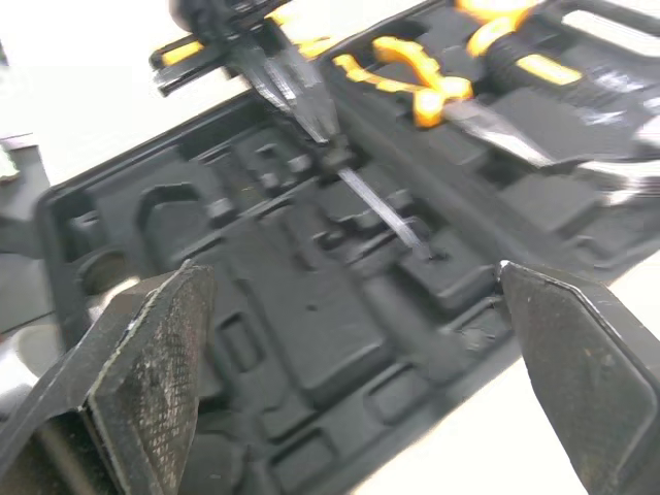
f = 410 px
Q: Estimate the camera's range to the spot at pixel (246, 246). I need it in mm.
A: Maybe 212 mm.
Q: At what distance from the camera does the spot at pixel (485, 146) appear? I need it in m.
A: About 0.223 m from the camera.
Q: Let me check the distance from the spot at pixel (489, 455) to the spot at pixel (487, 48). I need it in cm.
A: Estimated: 23.7 cm.
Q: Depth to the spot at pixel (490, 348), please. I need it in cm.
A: The spot at pixel (490, 348) sits about 16.0 cm away.
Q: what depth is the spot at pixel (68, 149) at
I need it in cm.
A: It's 31.7 cm away.
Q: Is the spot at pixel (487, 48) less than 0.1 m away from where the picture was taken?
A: No.
